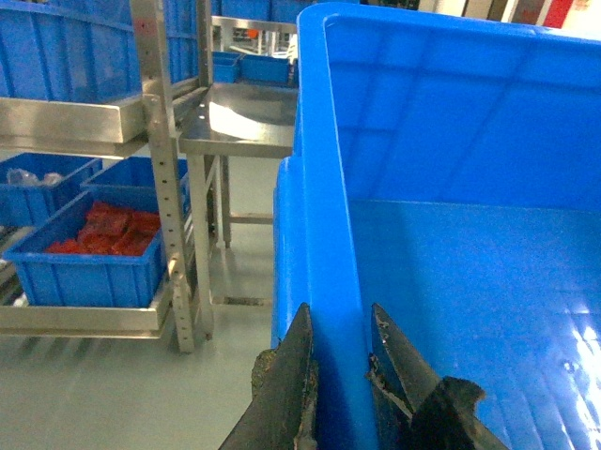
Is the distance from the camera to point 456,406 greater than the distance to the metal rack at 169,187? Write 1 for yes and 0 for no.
0
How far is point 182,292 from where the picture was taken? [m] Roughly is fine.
approx. 1.11 m
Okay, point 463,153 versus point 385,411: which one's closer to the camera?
point 385,411
